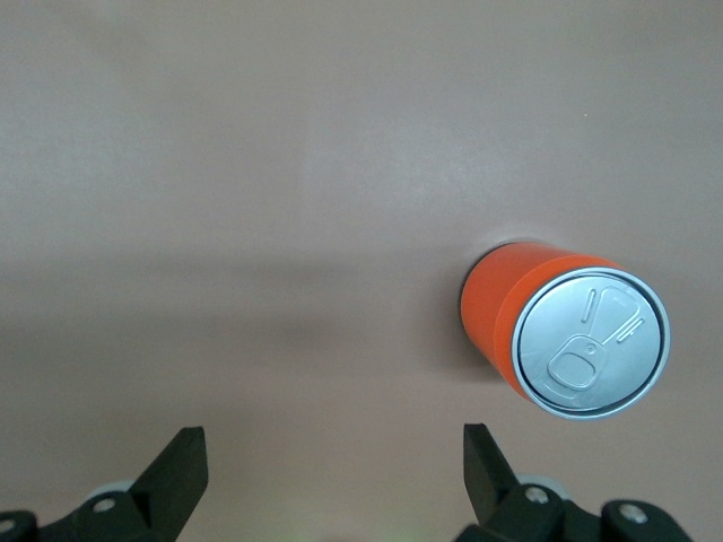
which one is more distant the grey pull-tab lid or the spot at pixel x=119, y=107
The spot at pixel x=119, y=107.
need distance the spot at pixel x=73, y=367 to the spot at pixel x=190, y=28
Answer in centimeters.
Around 52.5 centimeters.
